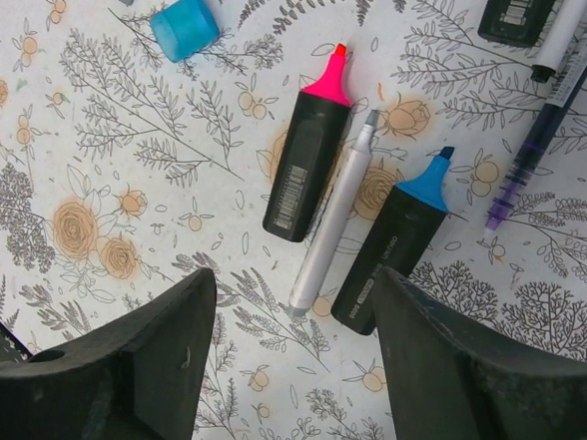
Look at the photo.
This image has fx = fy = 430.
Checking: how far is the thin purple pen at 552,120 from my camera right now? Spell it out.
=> eighteen centimetres
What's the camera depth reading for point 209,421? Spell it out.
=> twenty-seven centimetres
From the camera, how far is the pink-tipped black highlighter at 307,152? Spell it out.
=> twenty-one centimetres
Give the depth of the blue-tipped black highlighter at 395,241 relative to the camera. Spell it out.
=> twenty centimetres
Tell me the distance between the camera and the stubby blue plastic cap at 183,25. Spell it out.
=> twenty-three centimetres
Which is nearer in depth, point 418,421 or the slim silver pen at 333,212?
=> point 418,421
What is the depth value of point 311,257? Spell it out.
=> twenty-two centimetres
